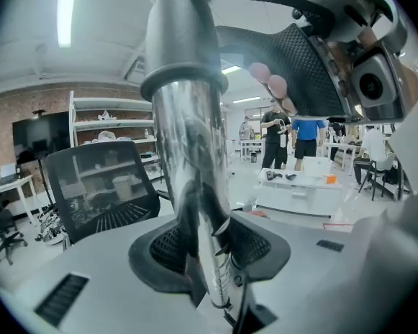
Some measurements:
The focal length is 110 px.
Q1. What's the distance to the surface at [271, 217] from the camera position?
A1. 128.6 cm

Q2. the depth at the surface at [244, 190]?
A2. 210.7 cm

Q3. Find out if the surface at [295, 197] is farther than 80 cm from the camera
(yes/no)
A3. yes

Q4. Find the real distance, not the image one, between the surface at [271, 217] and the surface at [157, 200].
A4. 140.3 cm

